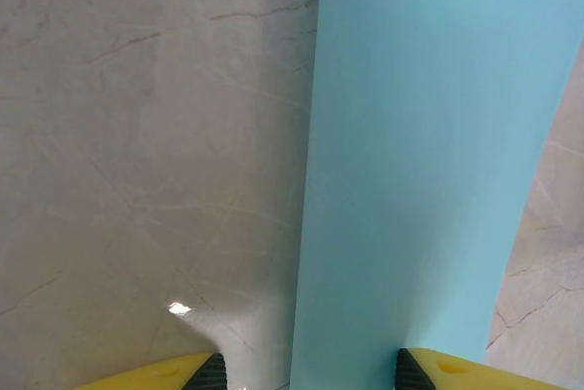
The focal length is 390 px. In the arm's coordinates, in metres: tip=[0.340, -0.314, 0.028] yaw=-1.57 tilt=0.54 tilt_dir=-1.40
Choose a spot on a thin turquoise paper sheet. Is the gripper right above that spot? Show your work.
Thin turquoise paper sheet: pixel (440, 81)
Going straight down, the gripper lands at: (289, 347)
Offset right in the picture ~ 0.040 m
Offset up in the picture ~ 0.063 m
Picture right, in the arm's axes = (cos(yaw), sin(yaw)) = (cos(-1.57), sin(-1.57)) = (0.001, -1.000)
Picture up, in the arm's axes = (-sin(yaw), cos(yaw)) = (1.000, 0.001)
Move = offset right * picture right + offset up * picture up = 0.040 * (0.001, -1.000) + 0.063 * (1.000, 0.001) = (0.063, -0.040) m
New position = tip + move = (0.340, -0.314) + (0.063, -0.040) = (0.403, -0.354) m
Distance to move = sqrt(0.063**2 + (-0.040)**2) = 0.075 m
Lined up (within 0.02 m)? 0.075 >= 0.02, so no
